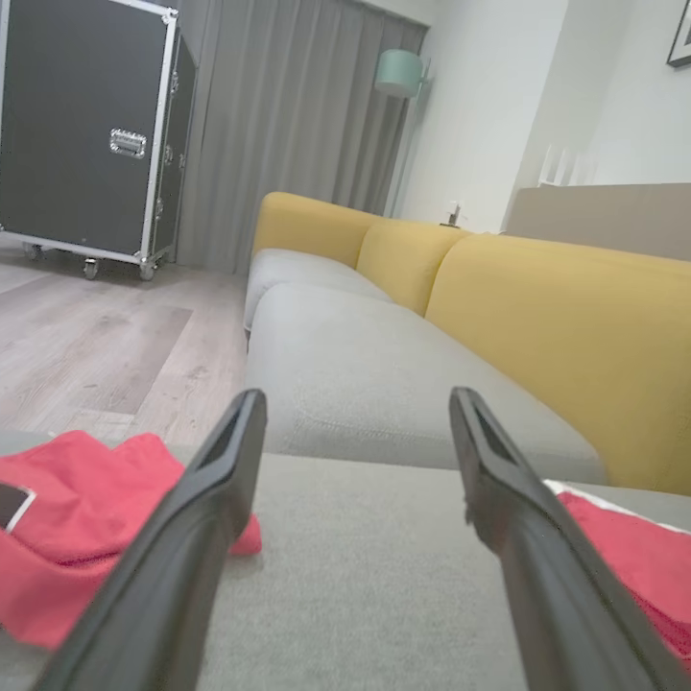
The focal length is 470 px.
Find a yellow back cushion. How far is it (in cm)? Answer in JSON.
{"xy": [680, 353], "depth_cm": 73.4}
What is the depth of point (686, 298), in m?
0.76
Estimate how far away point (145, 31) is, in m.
2.07
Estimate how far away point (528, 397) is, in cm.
93.1
